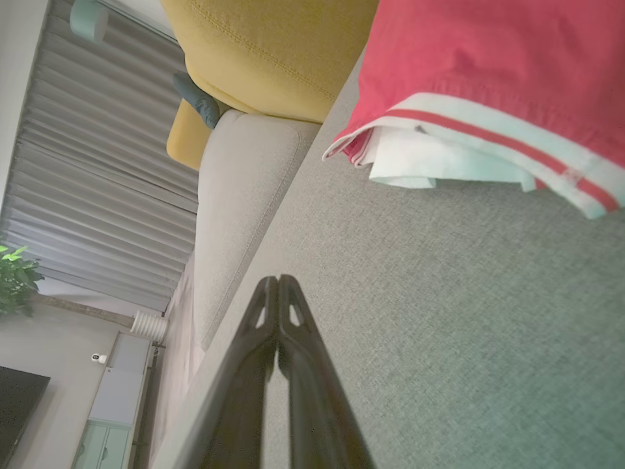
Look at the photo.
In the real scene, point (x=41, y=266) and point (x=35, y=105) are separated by 5.8 ft, point to point.
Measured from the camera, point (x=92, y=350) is 9.5 ft away.
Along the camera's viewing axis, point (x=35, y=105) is 9.6 ft out.
